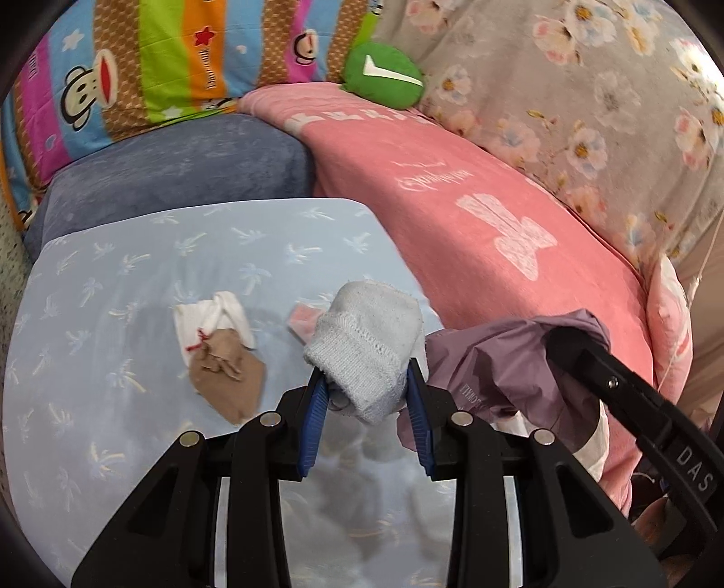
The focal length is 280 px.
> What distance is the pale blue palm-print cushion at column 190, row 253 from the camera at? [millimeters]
319 millimeters
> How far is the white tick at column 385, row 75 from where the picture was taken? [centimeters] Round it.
87 centimeters
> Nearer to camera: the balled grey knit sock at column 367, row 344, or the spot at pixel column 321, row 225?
The balled grey knit sock at column 367, row 344
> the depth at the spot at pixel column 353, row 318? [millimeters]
126 millimeters
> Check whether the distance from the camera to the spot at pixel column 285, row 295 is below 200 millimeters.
No
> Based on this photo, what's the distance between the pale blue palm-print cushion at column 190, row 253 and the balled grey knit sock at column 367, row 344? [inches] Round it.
13 inches
